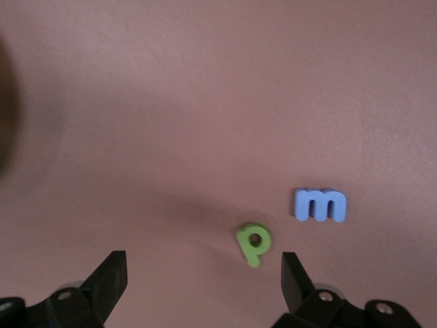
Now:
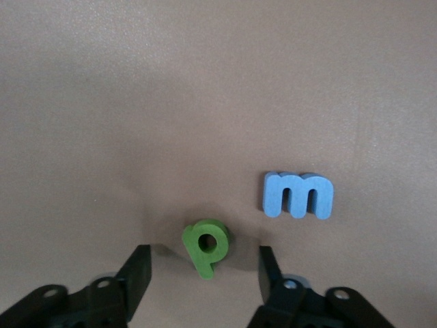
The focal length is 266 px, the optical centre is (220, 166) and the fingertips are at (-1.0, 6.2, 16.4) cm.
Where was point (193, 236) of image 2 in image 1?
[245, 235]
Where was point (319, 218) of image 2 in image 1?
[336, 221]
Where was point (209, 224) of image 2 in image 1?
[256, 226]
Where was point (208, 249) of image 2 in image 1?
[256, 244]
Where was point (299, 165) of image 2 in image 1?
[320, 183]
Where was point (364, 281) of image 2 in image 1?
[373, 270]
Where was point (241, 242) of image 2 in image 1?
[279, 239]
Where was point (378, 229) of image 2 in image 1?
[381, 230]
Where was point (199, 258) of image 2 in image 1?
[248, 251]
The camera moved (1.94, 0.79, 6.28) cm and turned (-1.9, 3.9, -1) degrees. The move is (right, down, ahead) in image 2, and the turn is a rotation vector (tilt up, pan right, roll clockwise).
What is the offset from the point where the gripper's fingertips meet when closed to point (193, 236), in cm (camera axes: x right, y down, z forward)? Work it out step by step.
In image 1: (245, 235)
Lens distortion: small
With the camera's turn undone = (245, 235) rotated by (1.9, -3.9, 1) degrees = (226, 226)
Parallax in x = 226 - 193 = 33 px
Pixels from centre = 226 - 220 = 6 px
Depth = (focal length × move right - pixels from centre × move ahead) / parallax = (266 × 1.94 - 6 × 6.28) / 33 = (516.04 - 37.68) / 33 = 478.36 / 33 = 14.5 cm
Right of the camera = (x - centre x) × depth / focal length = (193 - 220) × 14.5 / 266 = -1.5 cm
Down from the camera = (y - centre y) × depth / focal length = (236 - 166) × 14.5 / 266 = 3.8 cm
From the fingertips = (right, down, depth) - fingertips = (-1.5, 3.8, 14.5) - (-1.0, 6.2, 16.4) = (-0.5, -2.4, -1.9) cm
Would closing now pinch that exact spot? no
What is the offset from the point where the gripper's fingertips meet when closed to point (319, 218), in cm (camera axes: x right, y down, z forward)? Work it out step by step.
In image 1: (336, 221)
Lens distortion: small
With the camera's turn undone = (336, 221) rotated by (1.9, -3.9, 1) degrees = (314, 212)
Parallax in y = 212 - 218 = -6 px, too small to triangulate
Depth by eye ≈ 14.4 cm
Right of the camera = (x - centre x) × depth / focal length = (319 - 220) × 14.4 / 266 = 5.4 cm
Down from the camera = (y - centre y) × depth / focal length = (218 - 166) × 14.4 / 266 = 2.8 cm
From the fingertips = (right, down, depth) - fingertips = (5.4, 2.8, 14.4) - (-1.0, 6.2, 16.4) = (6.4, -3.4, -2.0) cm
Would closing now pinch that exact spot? no
